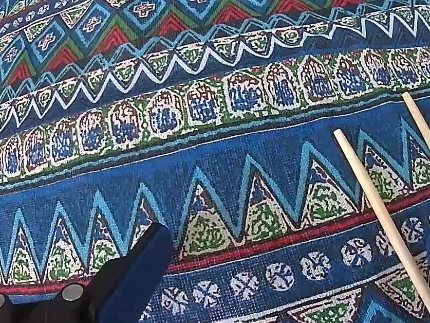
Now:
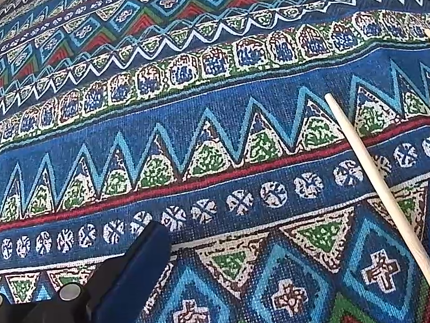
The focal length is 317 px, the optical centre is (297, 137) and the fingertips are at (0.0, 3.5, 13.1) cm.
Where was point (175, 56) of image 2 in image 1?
[155, 92]
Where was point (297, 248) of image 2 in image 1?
out of view
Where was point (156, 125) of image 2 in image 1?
[140, 186]
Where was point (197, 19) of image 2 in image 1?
[179, 38]
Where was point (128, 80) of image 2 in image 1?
[100, 122]
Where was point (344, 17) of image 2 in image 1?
[352, 49]
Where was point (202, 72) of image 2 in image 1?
[188, 117]
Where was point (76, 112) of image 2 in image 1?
[44, 159]
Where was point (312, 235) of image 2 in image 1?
[320, 318]
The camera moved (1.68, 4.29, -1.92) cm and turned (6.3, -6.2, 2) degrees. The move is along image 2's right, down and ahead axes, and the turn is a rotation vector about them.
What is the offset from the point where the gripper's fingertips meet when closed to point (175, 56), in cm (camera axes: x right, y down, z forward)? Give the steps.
Same point in image 1: (155, 92)
Lens distortion: large, but it mostly cancels out here
Corrected for the turn = (155, 92) rotated by (-6.3, 6.2, -2) degrees = (195, 132)
Parallax in y = 132 − 56 = 76 px
Pixels from centre = 132 − 137 = -5 px
Depth = (focal length × move down − pixels from centre × move ahead) ÷ parallax = (317 × 4.29 − (-5) × (-1.92)) ÷ 76 = (1359.93 − 9.6) ÷ 76 = 1350.33 ÷ 76 = 17.8 cm
Right of the camera ≈ -7.4 cm
Down from the camera ≈ -4.9 cm
From the fingertips = (right, down, depth) − fingertips = (-7.4, -4.9, 17.8) − (0.0, 3.5, 13.1) = (-7.4, -8.4, 4.7) cm
Between the fingers? no
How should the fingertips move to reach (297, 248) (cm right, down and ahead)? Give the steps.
Same point in image 1: out of view, so can't triangulate
Estimated depth ≈ 11.4 cm
Right of the camera ≈ 0.0 cm
Down from the camera ≈ 4.2 cm
From the fingertips = (right, down, depth) − fingertips = (0.0, 4.2, 11.4) − (0.0, 3.5, 13.1) = (0.0, 0.7, -1.7) cm
Between the fingers? yes
